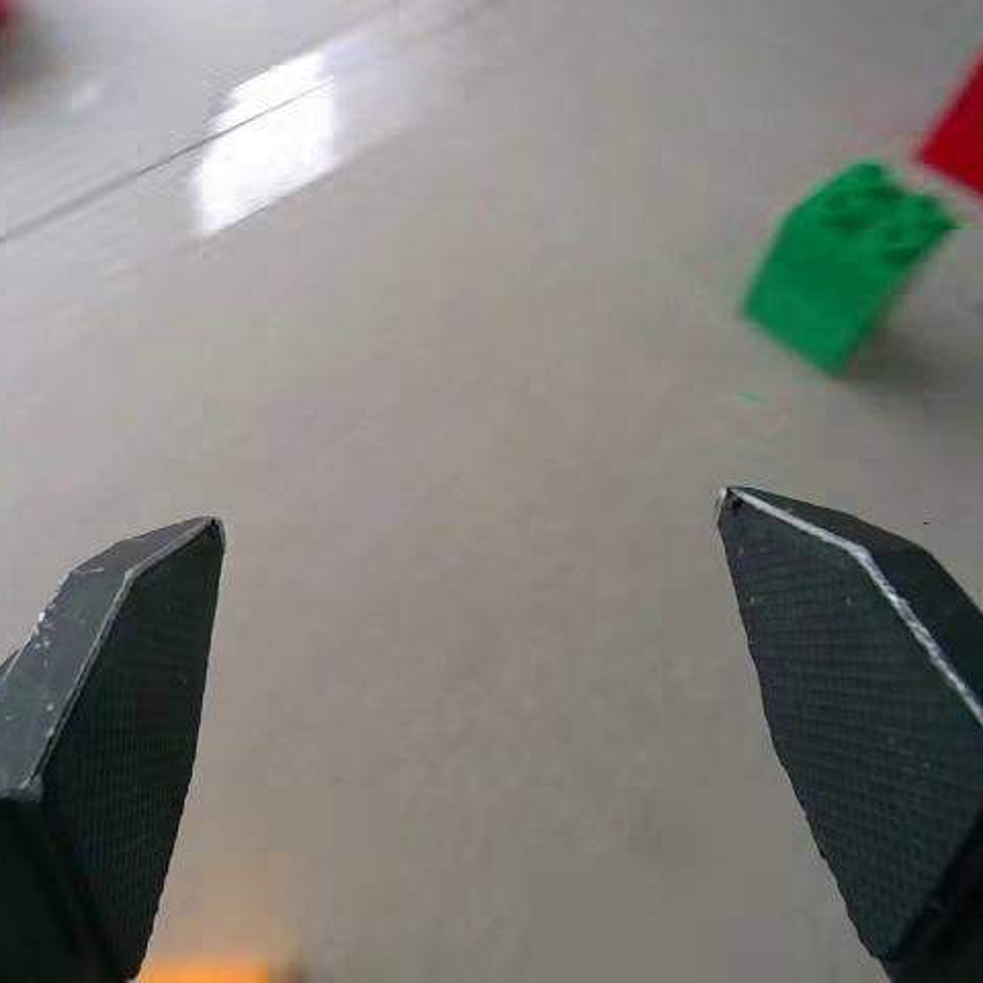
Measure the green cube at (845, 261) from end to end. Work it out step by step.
Actual span ≈ 3.3 cm
Edge pixels: (785, 215), (893, 299)
Apparent span = √((893 − 785)² + (299 − 215)²) = 137 px
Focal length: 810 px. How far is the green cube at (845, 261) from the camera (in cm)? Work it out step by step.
Depth = focal length × actual span ÷ apparent span = 810 × 3.3 ÷ 137 = 19.5 cm
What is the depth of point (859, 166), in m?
0.198
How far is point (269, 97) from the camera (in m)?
0.284
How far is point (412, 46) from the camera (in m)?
0.301
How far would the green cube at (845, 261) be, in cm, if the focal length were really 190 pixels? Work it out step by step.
Depth = focal length × actual span ÷ apparent span = 190 × 3.3 ÷ 137 = 4.6 cm
